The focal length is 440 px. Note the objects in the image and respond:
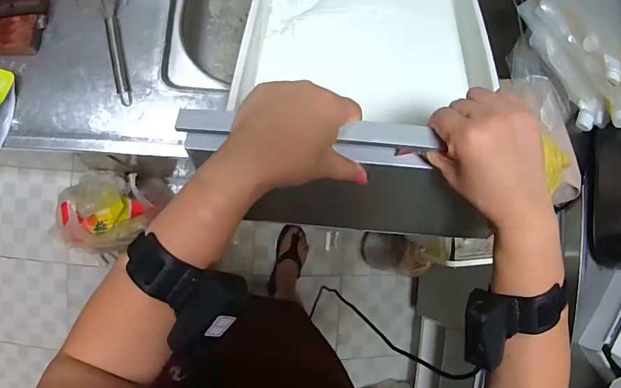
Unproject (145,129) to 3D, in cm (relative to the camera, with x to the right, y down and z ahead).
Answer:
(-21.0, -8.2, 52.2)

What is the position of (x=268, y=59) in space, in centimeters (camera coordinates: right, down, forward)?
(-5.4, -17.9, 55.8)

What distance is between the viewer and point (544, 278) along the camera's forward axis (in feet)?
1.002

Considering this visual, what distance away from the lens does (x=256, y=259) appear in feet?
4.421

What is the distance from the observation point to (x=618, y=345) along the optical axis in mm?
597

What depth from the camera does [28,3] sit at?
419 mm

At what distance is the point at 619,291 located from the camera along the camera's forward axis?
671mm

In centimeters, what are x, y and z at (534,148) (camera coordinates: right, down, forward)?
(17.5, -3.3, 30.6)

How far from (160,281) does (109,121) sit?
307mm

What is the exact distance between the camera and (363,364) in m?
1.427

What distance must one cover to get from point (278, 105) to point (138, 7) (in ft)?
1.155

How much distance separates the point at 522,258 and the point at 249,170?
217mm

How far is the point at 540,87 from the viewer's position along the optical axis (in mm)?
696

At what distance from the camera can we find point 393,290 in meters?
1.470

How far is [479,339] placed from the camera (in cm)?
30.4
